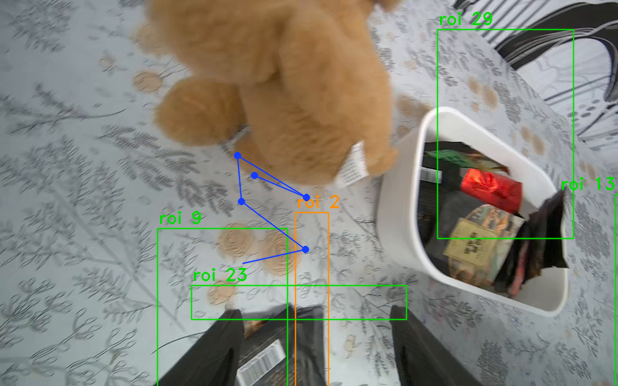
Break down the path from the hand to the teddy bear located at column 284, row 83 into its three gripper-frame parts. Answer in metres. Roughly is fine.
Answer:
left 0.01 meters, then up 0.09 meters, then forward 0.06 meters
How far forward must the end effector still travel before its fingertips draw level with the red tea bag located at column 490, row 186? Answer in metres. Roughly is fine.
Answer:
approx. 0.17 meters
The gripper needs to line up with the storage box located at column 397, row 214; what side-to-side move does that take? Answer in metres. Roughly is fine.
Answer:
right 0.08 meters
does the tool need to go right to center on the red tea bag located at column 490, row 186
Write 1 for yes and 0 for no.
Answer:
1
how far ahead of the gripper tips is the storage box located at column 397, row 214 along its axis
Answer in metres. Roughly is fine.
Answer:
approx. 0.11 meters
